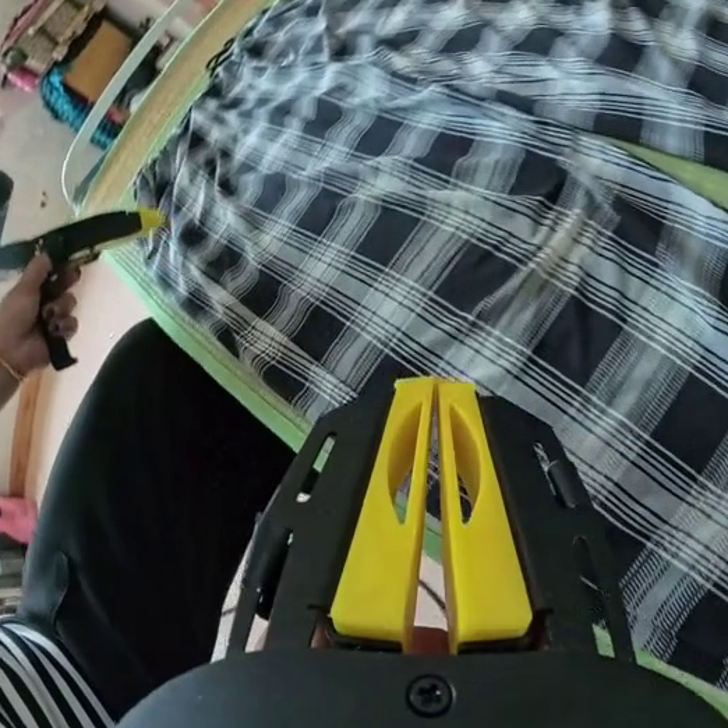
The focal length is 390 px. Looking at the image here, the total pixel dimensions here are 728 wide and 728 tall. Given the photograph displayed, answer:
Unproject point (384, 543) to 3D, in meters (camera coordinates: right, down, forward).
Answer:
(0.003, 0.034, 0.069)

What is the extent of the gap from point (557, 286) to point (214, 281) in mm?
263

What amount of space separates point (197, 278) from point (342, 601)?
32.7cm

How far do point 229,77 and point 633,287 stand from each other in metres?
0.534

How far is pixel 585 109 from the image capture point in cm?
20.7

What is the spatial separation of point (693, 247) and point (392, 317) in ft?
0.606

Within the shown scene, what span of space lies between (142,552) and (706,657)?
0.402 m

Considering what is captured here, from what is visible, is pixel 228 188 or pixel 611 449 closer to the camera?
pixel 611 449

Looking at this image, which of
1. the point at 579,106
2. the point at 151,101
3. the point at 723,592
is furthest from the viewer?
the point at 151,101

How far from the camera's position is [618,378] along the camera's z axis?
17.1 cm

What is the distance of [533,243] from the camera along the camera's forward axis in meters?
0.208

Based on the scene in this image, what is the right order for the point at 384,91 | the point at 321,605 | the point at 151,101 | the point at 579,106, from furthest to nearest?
the point at 151,101 > the point at 384,91 > the point at 579,106 > the point at 321,605

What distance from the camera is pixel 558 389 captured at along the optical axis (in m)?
0.186

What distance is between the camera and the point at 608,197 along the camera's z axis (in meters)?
0.191

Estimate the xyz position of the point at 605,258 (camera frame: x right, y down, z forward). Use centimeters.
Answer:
(13.2, -6.2, 18.6)

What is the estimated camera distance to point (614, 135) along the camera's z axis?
19.5cm

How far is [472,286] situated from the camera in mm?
221

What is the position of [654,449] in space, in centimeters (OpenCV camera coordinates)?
(14.3, 4.1, 15.4)

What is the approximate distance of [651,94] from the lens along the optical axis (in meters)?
0.181

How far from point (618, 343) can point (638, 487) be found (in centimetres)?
7.6

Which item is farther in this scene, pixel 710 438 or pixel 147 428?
pixel 147 428

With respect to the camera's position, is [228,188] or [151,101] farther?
[151,101]

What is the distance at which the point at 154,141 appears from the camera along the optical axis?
528mm
